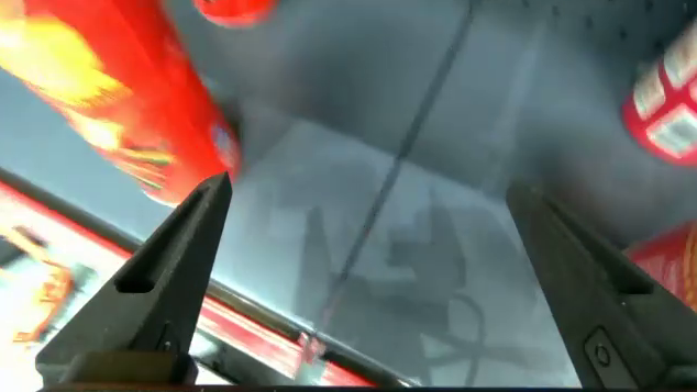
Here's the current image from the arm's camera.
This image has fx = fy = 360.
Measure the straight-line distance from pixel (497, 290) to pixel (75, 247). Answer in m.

0.272

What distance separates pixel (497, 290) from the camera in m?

0.218

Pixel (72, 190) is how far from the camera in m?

0.240

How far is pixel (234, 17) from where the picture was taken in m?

0.301

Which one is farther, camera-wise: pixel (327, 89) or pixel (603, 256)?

pixel (327, 89)

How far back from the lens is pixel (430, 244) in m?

0.230

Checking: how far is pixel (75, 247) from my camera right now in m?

0.234

